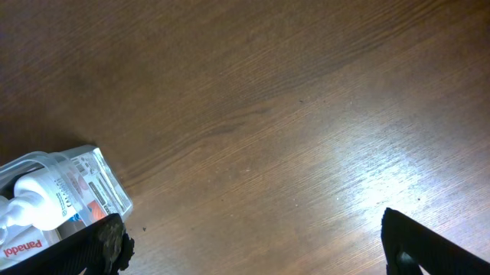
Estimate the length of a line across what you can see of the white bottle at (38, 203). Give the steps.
True span ~ 6.2 cm
Edges: (38, 169), (38, 228)
Span in the image = 228 - 169 = 59 px
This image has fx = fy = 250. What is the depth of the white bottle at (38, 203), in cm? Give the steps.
Distance = focal length * true span / span in the image = 250 * 6.2 / 59 = 26.3 cm
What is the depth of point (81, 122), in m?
0.33
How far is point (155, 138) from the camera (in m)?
0.34
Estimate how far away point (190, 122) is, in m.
0.33
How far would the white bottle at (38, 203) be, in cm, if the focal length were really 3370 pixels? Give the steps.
Distance = focal length * true span / span in the image = 3370 * 6.2 / 59 = 354.1 cm
